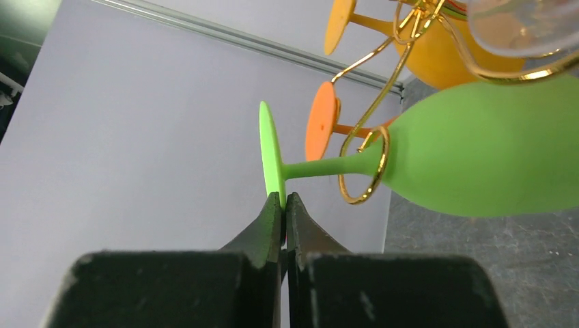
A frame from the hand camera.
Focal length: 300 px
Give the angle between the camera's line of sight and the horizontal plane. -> 10 deg
